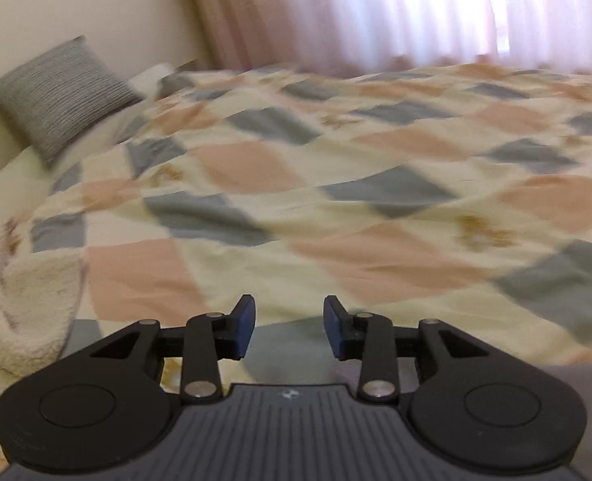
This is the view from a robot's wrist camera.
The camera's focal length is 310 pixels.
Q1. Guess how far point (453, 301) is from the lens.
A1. It's about 26.6 centimeters away.

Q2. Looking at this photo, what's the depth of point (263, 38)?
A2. Estimated at 134.1 centimeters.

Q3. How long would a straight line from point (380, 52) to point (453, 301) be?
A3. 140.6 centimeters

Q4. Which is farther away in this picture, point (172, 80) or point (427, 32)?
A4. Point (427, 32) is deeper.

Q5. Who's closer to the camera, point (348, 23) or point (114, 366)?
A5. Point (114, 366) is closest.

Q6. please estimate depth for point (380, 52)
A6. Somewhere near 124.8 centimeters.

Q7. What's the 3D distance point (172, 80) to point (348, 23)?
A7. I get 90.6 centimeters.

